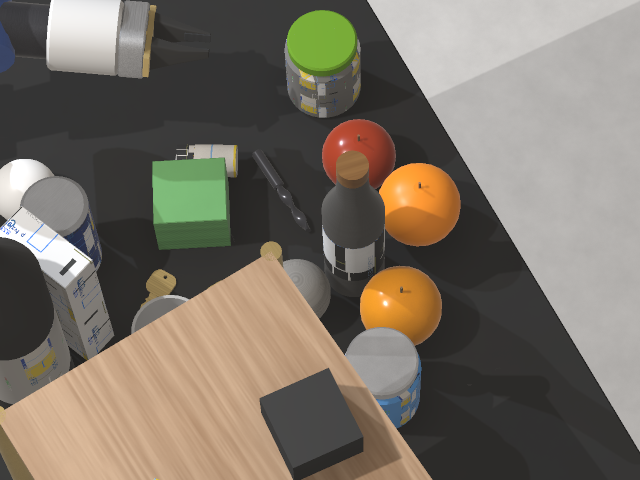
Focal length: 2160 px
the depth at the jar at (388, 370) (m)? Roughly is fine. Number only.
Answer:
2.0
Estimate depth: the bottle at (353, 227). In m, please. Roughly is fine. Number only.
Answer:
2.0
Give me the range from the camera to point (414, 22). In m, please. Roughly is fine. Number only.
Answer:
3.3
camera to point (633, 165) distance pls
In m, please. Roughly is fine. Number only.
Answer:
3.2
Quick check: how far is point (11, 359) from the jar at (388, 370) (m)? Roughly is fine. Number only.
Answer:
0.3
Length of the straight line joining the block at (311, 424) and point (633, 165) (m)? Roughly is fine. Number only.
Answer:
1.5
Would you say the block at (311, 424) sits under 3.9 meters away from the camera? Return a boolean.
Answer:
True
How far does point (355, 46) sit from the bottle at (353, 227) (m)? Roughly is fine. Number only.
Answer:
0.2
